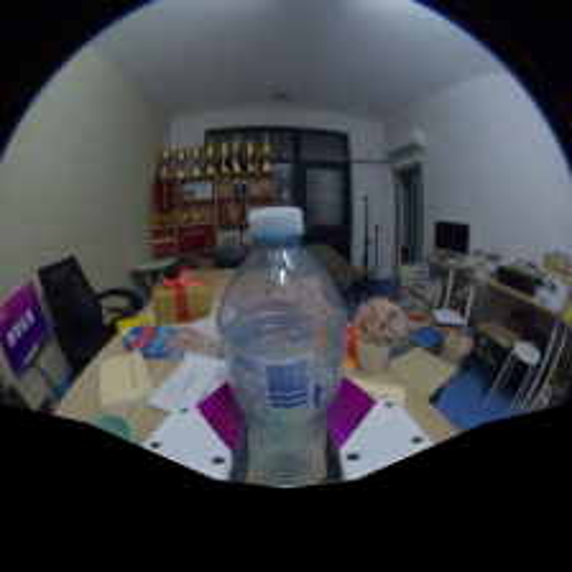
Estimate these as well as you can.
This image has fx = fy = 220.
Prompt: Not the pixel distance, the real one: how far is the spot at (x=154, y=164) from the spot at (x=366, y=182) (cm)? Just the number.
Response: 346

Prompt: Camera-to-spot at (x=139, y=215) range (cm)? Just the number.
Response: 234

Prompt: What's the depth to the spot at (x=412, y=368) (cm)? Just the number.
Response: 87

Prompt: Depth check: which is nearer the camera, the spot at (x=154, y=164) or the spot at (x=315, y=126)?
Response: spot at (x=154, y=164)

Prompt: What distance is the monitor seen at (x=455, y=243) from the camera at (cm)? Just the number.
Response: 201

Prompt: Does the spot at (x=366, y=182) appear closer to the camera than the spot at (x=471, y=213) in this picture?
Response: no

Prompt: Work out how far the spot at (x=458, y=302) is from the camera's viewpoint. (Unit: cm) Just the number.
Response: 195

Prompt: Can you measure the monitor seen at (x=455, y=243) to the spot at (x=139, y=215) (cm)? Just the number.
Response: 394

